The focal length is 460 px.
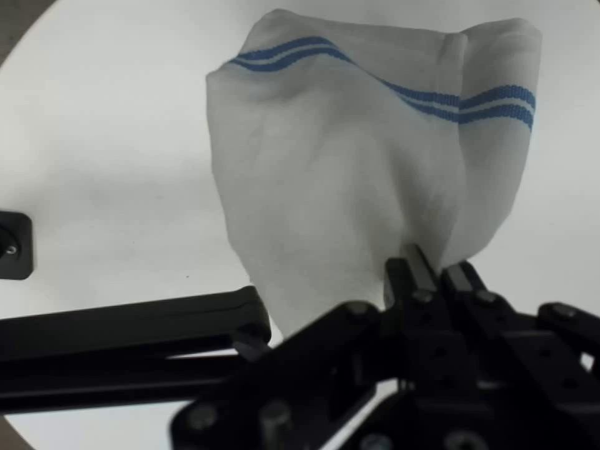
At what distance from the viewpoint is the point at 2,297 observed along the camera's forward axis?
1.820 feet

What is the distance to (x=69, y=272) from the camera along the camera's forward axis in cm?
55.1

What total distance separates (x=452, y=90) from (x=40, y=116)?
1.450 ft

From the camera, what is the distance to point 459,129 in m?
0.169

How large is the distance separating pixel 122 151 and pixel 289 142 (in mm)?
366

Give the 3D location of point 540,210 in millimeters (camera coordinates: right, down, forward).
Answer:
(315, -18, 574)

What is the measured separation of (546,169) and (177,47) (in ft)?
1.485

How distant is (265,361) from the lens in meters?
0.102

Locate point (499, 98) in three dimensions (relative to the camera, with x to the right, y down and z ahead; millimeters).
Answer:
(72, -46, 161)

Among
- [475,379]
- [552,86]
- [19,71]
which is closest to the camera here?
[475,379]

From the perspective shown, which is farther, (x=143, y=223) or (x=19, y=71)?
(x=143, y=223)

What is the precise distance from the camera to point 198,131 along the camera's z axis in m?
0.502

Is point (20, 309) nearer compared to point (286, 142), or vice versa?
point (286, 142)

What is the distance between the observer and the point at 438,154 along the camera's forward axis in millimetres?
169

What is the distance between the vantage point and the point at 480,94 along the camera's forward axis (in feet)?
0.544

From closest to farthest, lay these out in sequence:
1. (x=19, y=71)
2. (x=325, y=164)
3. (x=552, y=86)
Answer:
(x=325, y=164) → (x=19, y=71) → (x=552, y=86)

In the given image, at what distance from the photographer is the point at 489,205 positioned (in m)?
0.159

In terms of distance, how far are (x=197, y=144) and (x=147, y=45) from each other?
0.346 feet

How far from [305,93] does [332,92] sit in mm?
11

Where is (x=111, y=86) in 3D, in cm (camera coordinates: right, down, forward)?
(-18.6, -13.8, 47.5)

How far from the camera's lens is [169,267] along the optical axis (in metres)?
0.561

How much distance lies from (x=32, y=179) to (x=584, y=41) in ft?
2.031

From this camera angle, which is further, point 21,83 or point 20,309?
point 20,309
